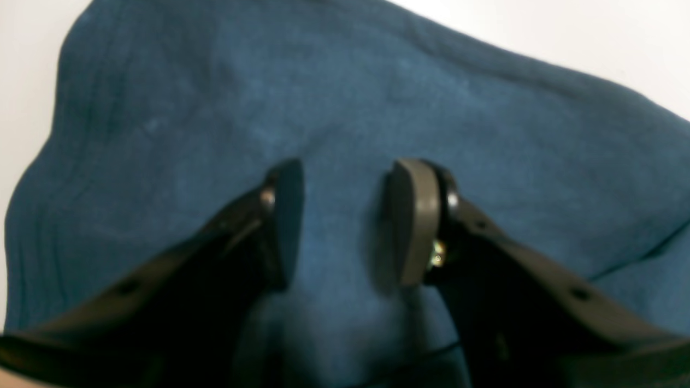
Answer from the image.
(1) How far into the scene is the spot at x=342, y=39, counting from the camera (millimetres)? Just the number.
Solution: 122
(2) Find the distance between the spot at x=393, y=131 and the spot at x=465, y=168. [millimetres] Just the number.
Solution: 34
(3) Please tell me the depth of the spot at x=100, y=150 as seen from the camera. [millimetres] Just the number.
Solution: 114
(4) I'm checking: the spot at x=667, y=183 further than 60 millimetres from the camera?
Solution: yes
